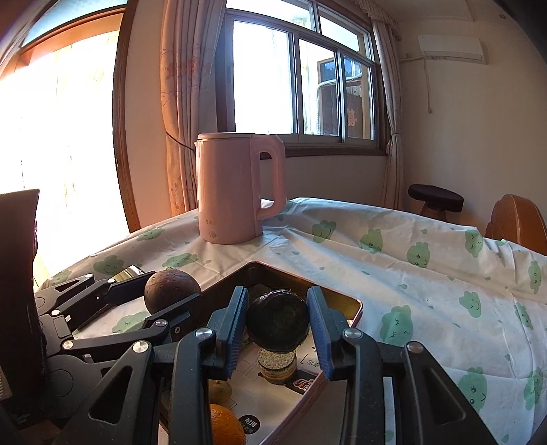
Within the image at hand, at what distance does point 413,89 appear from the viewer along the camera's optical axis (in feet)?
5.578

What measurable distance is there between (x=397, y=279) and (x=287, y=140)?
4.198 feet

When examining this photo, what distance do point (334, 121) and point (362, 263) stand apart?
1697 millimetres

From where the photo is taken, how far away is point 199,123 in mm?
898

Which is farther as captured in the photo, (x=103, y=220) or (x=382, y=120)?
(x=382, y=120)

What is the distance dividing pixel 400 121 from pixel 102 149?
8.233 ft

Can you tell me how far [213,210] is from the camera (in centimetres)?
40.3

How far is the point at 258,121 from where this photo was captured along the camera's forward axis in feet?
4.164

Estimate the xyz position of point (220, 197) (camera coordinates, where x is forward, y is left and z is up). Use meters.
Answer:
(0.393, 0.100, 0.048)

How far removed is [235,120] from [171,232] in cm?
93.5

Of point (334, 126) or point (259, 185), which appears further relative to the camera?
point (334, 126)

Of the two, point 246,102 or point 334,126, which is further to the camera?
point 334,126

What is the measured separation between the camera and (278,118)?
134.4 cm

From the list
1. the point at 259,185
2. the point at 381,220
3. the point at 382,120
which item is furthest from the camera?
the point at 382,120

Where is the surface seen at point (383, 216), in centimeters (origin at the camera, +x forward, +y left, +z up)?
(37.3, -21.1, 1.4)

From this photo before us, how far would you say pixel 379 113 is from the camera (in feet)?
6.119

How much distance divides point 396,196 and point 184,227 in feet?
7.241

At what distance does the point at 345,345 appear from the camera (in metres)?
0.069

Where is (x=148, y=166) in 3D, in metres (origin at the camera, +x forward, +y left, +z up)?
(0.878, 0.596, 0.278)

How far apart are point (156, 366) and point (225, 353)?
0.029 m

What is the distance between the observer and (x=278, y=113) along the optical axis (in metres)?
1.336

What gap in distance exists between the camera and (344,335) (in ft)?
0.238

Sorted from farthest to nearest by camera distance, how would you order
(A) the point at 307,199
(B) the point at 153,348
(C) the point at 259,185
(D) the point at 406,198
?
(D) the point at 406,198, (A) the point at 307,199, (C) the point at 259,185, (B) the point at 153,348
